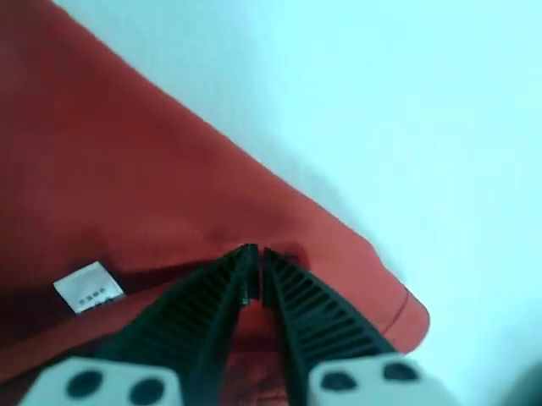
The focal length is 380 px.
Okay, the surface at [322, 391] versus the surface at [116, 66]: which one's closer to the camera? The surface at [322, 391]
I want to know how far the red shirt seen at [127, 169] is from the camera. (in metres) A rough figure will do. 0.13 m
What's the spatial distance between the label seen at [87, 287] and the red shirt seen at [127, 169] in metres? A rough figure will do. 0.04 m
Estimate the distance from the camera to the label seen at [87, 287]. (in metres) A rough figure will do. 0.13 m
If I drew a straight line from the surface at [317, 108] to the surface at [41, 205], how long would it be in metres? A rough figure will do. 0.10 m
Checking: how far is the surface at [41, 205] from my camera right now in metres? A rough figure will do. 0.13 m
